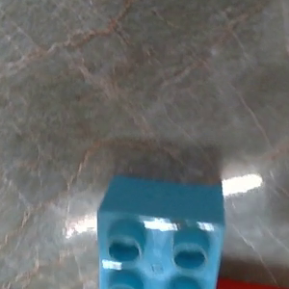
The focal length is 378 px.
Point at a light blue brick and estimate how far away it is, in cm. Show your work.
Position in the image: (162, 257)
Opposite edges: (98, 242), (221, 252)
Apparent size = √((221 - 98)² + (252 - 242)²) = 123 px
Physical size ≈ 3.1 cm
Distance = focal length × physical size / apparent size = 378 × 3.1 / 123 = 9.5 cm
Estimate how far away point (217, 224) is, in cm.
9.2
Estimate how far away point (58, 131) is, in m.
0.105
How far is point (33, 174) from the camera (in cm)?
11.2
